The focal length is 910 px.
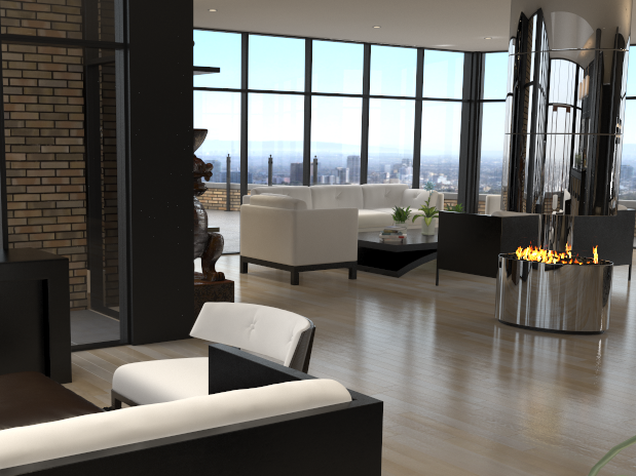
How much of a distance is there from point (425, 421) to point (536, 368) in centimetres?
144

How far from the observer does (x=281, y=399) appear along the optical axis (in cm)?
222

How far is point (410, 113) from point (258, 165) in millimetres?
2681

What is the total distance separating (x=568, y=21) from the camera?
6.70 metres

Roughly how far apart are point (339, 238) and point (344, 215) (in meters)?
0.24

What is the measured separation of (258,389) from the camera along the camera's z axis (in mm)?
2240

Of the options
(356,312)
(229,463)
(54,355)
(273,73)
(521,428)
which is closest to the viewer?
(229,463)

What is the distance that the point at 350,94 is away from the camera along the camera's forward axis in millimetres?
12315

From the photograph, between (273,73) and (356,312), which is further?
(273,73)

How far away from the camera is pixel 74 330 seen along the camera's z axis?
6017 mm

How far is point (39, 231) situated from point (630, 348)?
4.14 metres

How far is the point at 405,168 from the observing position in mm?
13117

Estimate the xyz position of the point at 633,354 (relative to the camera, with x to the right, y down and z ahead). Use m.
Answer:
(2.14, 0.80, 6.30)

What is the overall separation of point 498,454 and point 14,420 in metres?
2.23

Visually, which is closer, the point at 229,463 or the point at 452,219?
the point at 229,463

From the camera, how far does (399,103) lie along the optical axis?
1292 centimetres

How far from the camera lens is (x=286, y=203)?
912 centimetres

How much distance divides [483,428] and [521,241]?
9.80ft

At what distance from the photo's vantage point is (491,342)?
6.58 m

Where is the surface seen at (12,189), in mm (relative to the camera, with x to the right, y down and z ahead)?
(-1940, -312, 5678)

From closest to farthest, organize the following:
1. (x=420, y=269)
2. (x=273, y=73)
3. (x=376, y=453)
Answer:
(x=376, y=453), (x=420, y=269), (x=273, y=73)

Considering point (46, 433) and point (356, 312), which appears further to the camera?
point (356, 312)

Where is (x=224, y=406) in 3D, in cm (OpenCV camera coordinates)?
(-22, 40, 213)
